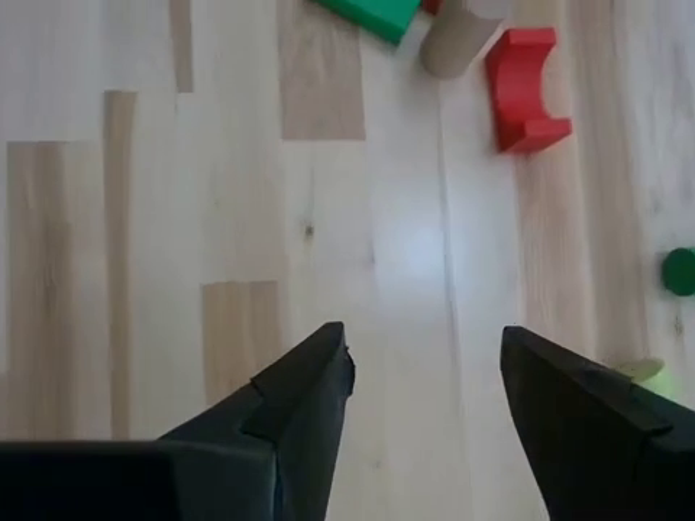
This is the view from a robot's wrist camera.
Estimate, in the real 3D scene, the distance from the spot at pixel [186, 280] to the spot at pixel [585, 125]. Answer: 9.8 inches
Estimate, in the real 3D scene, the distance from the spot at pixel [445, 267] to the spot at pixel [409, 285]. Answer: 0.9 inches
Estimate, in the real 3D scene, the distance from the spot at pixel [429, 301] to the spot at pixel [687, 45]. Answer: 9.7 inches
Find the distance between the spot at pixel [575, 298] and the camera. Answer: 10.5 inches
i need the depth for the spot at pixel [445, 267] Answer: 10.2 inches
